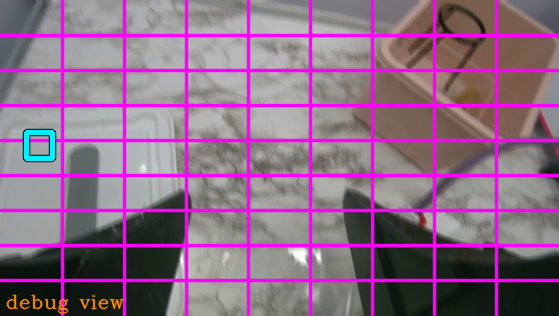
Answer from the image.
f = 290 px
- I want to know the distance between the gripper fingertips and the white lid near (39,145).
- about 36.1 cm
